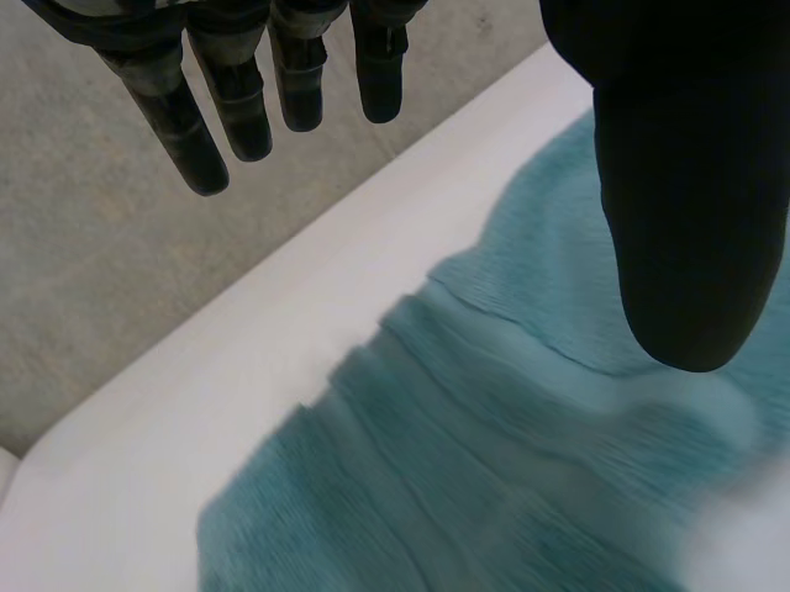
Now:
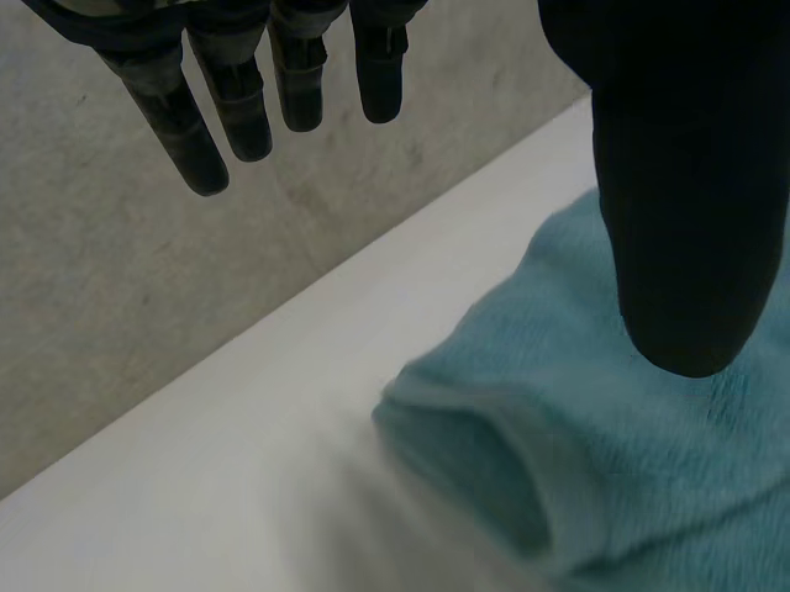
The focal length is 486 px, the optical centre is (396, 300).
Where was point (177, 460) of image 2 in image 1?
[280, 332]
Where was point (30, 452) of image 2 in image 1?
[124, 340]
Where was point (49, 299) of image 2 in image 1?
[125, 185]
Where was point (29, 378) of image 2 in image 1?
[114, 267]
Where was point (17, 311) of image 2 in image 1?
[96, 198]
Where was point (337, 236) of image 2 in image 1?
[405, 115]
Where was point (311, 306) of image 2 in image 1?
[387, 187]
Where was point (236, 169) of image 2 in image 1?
hidden
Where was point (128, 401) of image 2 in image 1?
[210, 291]
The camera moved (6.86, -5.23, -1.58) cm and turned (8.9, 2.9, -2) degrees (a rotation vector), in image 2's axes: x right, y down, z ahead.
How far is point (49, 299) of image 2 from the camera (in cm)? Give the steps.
Same point in image 1: (125, 185)
Lens distortion: small
Corrected for the turn = (125, 185) rotated by (-8.9, -2.9, 2) degrees = (102, 251)
Disparity in x = 102 − 49 = 53 px
Pixels from centre = 102 − 396 = -294 px
Depth = (focal length × move right − pixels from centre × move ahead) / disparity = (486 × 6.86 − (-294) × (-1.58)) / 53 = (3333.96 − 464.52) / 53 = 2869.44 / 53 = 54.1 cm
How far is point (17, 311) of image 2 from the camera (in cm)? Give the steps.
Same point in image 1: (96, 198)
Lens distortion: small
Corrected for the turn = (96, 198) rotated by (-8.9, -2.9, 2) degrees = (71, 262)
Disparity in x = 71 − 17 = 54 px
Pixels from centre = 71 − 396 = -325 px
Depth = (focal length × move right − pixels from centre × move ahead) / disparity = (486 × 6.86 − (-325) × (-1.58)) / 54 = (3333.96 − 513.5) / 54 = 2820.46 / 54 = 52.2 cm
